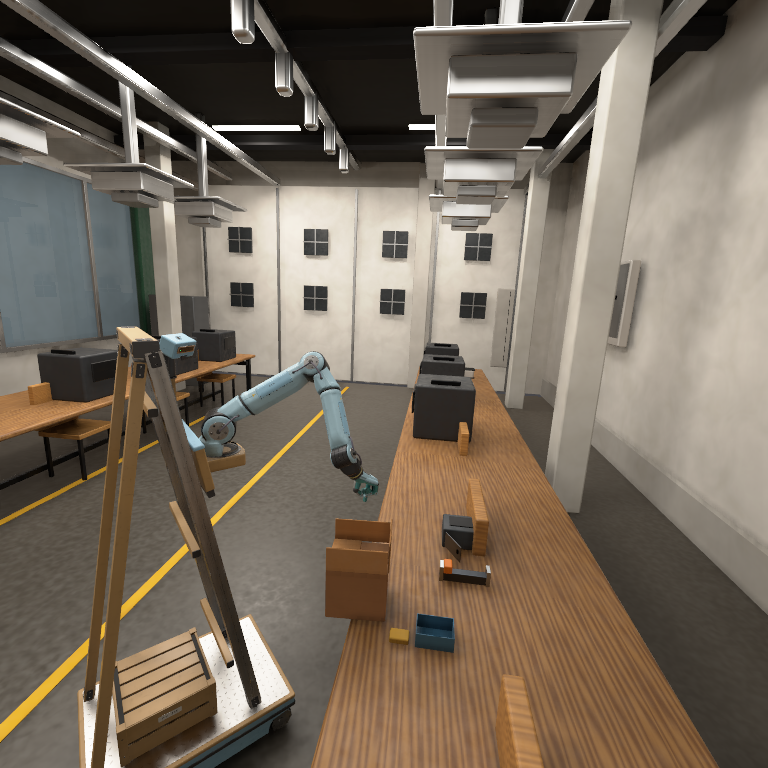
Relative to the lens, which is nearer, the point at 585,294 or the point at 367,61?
the point at 585,294

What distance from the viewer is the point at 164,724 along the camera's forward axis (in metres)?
1.542

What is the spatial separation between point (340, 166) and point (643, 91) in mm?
4775

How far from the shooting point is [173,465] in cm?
171.7

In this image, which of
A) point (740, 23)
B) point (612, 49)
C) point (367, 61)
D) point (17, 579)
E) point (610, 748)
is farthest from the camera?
point (367, 61)

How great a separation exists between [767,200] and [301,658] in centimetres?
428.6

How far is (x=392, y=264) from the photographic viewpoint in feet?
26.399

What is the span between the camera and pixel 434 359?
4509 mm

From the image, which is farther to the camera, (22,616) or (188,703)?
(22,616)

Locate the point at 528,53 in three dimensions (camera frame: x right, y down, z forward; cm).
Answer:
(73.2, -167.5, 204.5)

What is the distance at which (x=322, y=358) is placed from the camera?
155.1 cm

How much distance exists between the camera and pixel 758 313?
2.903 m

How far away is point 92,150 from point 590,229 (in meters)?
7.617

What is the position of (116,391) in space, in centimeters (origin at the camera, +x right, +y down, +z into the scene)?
(-101.9, 2.9, 153.8)

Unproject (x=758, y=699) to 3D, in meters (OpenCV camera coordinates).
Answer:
(1.872, 1.577, 2.018)

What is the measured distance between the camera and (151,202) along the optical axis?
490.2 centimetres

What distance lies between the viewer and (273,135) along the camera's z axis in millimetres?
6578

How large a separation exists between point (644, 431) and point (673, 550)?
4.778ft

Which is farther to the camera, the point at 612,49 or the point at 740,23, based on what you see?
the point at 740,23

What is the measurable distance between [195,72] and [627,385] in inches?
251.31

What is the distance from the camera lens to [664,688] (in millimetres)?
1252

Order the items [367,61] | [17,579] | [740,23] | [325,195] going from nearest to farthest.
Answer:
[17,579], [740,23], [367,61], [325,195]

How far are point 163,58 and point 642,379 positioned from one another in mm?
6154
